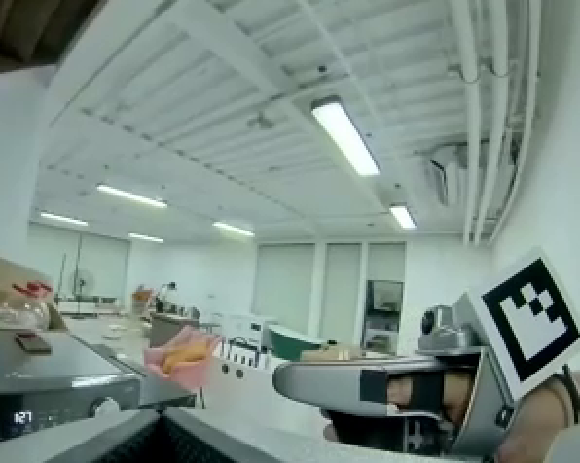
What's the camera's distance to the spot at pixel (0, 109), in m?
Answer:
1.200 m
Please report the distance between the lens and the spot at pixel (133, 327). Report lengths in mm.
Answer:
5264 mm
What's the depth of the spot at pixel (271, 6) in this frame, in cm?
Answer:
157.2 cm
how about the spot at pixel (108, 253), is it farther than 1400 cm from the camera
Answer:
nope
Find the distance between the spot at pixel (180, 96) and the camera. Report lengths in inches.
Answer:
91.4 in
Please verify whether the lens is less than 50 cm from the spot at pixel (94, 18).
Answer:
nope
